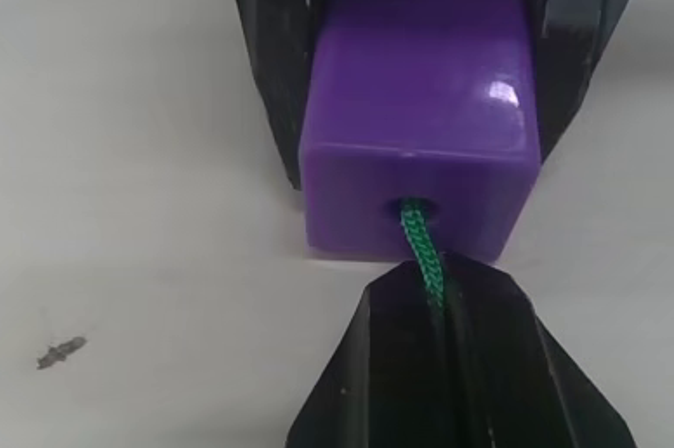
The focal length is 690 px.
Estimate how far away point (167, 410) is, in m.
0.102
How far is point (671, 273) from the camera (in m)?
0.110
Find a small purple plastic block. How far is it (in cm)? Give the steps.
Location: (422, 98)
Endpoints: (306, 119), (536, 123)
Span in the image = sqrt((536 - 306)^2 + (123 - 119)^2) = 230 px
Physical span ≈ 2.9 cm
Depth = focal length * physical span / span in the image = 690 * 2.9 / 230 = 8.7 cm
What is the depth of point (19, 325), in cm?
11.0
